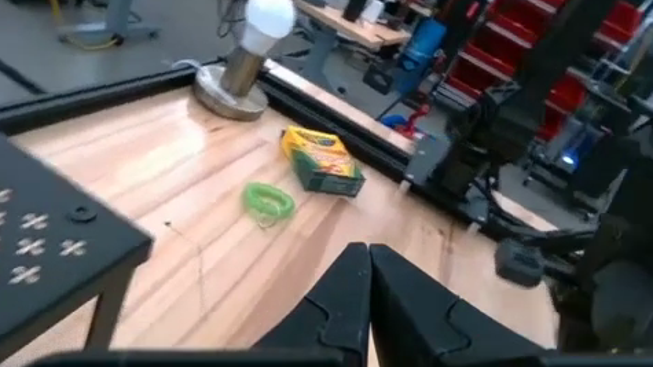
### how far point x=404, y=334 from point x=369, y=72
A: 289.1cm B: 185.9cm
B

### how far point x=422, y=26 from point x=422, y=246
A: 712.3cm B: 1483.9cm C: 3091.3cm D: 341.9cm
D

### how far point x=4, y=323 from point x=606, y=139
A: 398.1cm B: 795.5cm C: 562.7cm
A

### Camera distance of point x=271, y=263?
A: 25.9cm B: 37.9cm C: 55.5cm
B

